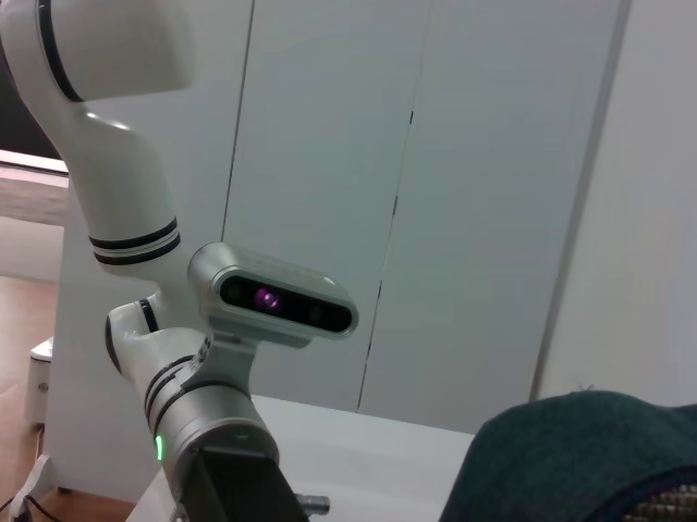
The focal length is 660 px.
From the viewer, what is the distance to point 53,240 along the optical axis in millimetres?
4328

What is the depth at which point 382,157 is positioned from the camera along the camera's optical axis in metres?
1.26

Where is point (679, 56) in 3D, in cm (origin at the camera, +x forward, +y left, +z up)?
(92.4, -44.9, 28.9)

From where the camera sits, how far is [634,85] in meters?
1.06

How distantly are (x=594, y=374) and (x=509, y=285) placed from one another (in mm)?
260

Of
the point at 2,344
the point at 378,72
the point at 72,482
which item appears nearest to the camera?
the point at 378,72

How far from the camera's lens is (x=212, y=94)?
1320 mm

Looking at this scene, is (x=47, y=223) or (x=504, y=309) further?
(x=47, y=223)

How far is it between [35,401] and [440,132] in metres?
1.82

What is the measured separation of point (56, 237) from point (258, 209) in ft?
11.29

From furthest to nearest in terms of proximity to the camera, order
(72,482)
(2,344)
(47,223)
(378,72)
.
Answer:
(47,223) → (2,344) → (72,482) → (378,72)

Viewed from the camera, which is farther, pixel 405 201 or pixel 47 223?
pixel 47 223

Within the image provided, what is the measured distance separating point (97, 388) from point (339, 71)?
1120 millimetres

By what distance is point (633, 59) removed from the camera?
3.558 feet

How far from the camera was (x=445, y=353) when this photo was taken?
1331mm

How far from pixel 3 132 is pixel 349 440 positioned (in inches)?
166.90

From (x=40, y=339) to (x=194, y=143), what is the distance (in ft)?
7.61

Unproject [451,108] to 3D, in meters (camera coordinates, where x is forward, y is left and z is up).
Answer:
(1.214, -0.176, 0.287)

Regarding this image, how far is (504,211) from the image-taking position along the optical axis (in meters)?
1.23

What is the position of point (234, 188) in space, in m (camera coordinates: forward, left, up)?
(1.353, 0.248, 0.154)

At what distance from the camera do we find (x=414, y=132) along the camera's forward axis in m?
1.24

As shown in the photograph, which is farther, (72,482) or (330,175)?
(72,482)

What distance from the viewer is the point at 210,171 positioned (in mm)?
1350
